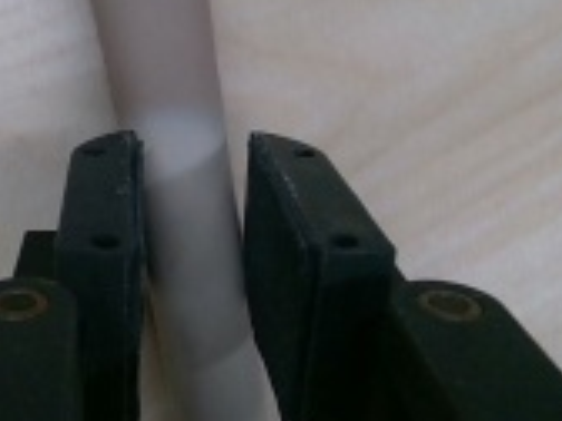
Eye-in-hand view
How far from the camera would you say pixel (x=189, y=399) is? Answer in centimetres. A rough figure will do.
10 cm
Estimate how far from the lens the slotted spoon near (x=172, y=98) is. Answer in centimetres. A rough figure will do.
10 cm
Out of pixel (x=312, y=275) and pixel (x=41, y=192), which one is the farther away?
Pixel (x=41, y=192)
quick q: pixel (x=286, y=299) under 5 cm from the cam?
Nope
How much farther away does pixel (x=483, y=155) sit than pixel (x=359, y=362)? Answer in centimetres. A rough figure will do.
5 cm
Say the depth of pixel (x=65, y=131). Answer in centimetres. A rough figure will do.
12 cm
